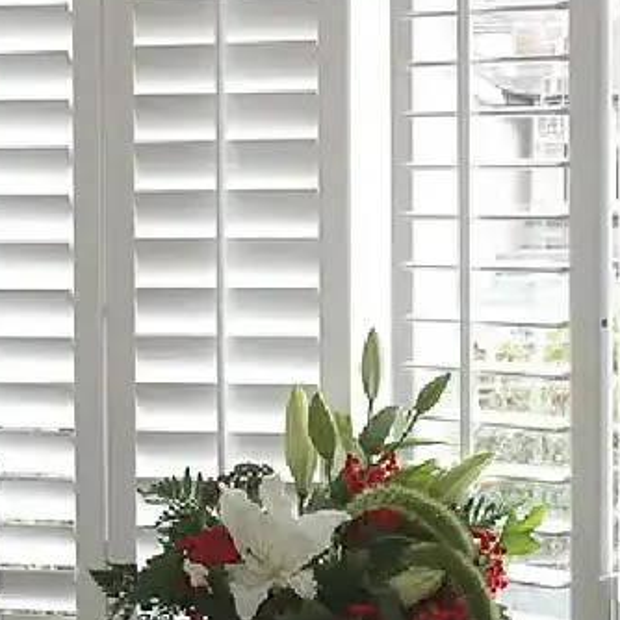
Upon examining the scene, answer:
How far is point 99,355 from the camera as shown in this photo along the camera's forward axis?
224 cm

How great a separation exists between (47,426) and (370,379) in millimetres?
395

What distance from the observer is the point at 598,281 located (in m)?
2.05

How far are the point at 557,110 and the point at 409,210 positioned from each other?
8.0 inches

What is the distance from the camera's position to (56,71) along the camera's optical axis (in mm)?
2232

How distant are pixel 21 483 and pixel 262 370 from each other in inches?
12.2

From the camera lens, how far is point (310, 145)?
217 cm

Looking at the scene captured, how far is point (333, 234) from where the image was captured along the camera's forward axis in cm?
217

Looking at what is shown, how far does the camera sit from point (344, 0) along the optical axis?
215cm

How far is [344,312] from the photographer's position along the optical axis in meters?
2.18

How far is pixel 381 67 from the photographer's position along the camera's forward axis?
2219 millimetres

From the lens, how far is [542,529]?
6.93 ft

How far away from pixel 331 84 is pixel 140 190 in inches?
9.6

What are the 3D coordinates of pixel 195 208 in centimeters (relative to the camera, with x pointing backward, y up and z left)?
(-220, 11, 13)

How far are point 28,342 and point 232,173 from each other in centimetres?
30

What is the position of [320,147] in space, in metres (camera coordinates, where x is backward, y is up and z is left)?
(-2.17, 0.18, -0.01)

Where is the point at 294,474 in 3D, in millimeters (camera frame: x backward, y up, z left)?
(-2077, -169, 16)

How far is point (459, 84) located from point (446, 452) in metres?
0.40
